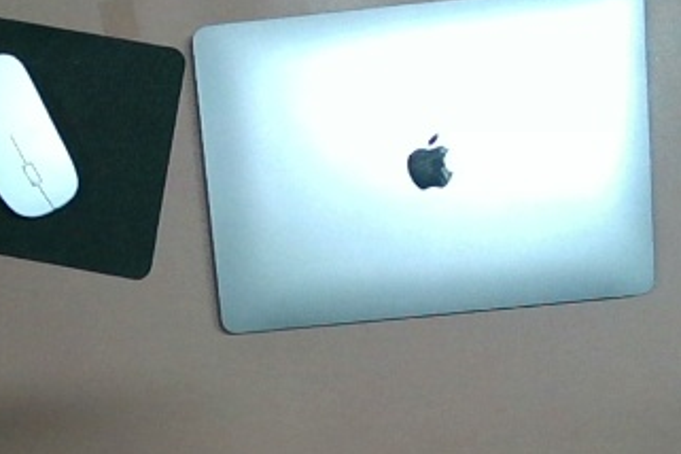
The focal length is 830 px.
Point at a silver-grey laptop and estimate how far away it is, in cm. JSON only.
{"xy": [427, 160], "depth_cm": 56.3}
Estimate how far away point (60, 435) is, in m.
0.606
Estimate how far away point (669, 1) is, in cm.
54.9
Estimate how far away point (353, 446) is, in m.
0.598
